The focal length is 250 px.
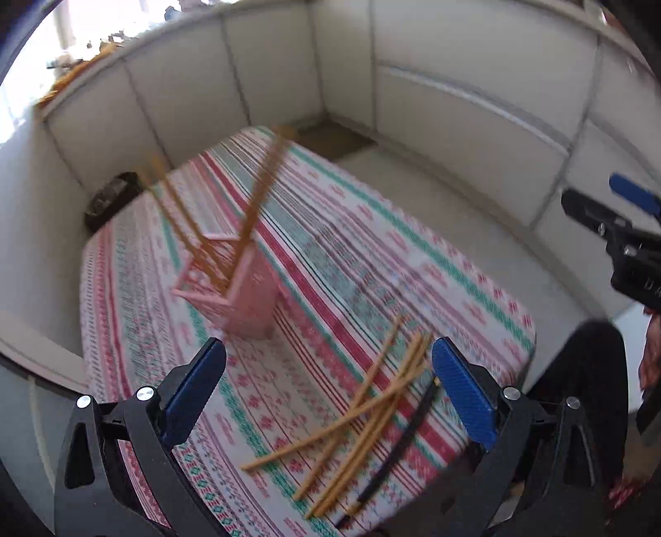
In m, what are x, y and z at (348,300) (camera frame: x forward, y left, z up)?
(0.270, -0.019, -0.032)

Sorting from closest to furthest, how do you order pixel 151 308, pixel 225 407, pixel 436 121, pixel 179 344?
pixel 225 407, pixel 179 344, pixel 151 308, pixel 436 121

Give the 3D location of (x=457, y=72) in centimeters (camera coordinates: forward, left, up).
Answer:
(48.4, -35.3, 55.2)

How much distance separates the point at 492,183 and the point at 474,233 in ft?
0.566

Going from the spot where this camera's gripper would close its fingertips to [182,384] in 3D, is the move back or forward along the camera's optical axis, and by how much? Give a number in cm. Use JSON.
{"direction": "back", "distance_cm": 6.2}

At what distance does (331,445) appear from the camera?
0.611 ft

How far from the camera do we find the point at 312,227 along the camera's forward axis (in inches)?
13.30

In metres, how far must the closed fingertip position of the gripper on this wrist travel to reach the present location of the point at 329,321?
0.129

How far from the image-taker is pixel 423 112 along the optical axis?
2.261 ft

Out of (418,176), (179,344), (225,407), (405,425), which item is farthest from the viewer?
(418,176)

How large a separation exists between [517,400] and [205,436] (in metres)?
0.265

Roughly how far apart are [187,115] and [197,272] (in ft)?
3.129

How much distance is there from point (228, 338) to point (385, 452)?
197mm

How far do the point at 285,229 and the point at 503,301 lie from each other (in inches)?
11.60

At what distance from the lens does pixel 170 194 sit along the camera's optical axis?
1.436 ft

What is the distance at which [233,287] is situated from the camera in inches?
7.67

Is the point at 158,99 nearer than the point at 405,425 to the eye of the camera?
No

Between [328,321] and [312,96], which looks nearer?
[328,321]

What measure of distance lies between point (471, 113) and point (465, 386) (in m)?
0.767

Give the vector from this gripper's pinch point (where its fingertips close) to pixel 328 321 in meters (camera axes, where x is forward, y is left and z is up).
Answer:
(0.128, 0.003, -0.018)

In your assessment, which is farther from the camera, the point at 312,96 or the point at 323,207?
the point at 312,96

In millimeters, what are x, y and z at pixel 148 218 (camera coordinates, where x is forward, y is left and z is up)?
(410, 370, 105)

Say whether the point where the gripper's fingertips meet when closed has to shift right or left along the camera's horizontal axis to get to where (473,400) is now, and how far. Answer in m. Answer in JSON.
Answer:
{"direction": "right", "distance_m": 0.048}

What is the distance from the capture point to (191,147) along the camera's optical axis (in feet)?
2.865

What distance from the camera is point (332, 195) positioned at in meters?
0.374

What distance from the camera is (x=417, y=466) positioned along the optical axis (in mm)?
165

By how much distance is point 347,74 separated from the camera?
83.1 centimetres
